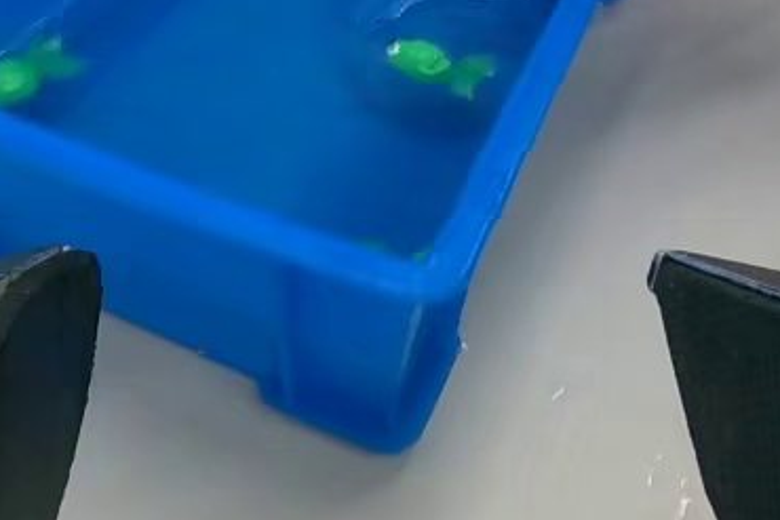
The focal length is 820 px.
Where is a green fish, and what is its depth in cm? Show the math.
Pixel: (420, 57)
Edge pixels: (387, 48), (481, 79)
Size in pixels = sqrt((481 - 387)**2 + (79 - 48)**2) = 99 px
Physical size ~ 3.5 cm
Depth = focal length * physical size / size in pixels = 820 * 3.5 / 99 = 29.0 cm
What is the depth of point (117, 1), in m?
0.305
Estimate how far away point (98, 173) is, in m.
0.180
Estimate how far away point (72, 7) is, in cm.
30.1
